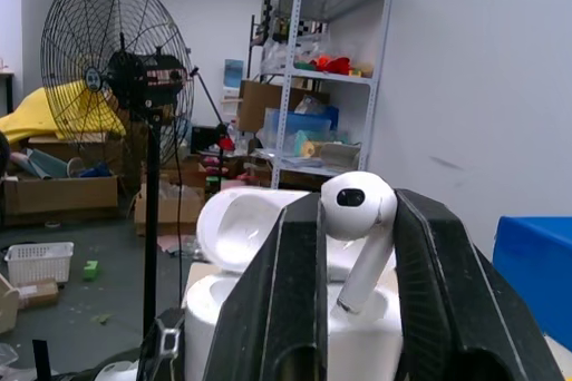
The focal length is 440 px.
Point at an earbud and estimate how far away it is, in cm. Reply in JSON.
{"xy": [357, 215], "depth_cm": 9.2}
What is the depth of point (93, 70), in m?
1.049
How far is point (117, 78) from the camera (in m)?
1.027
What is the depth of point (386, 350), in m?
0.109
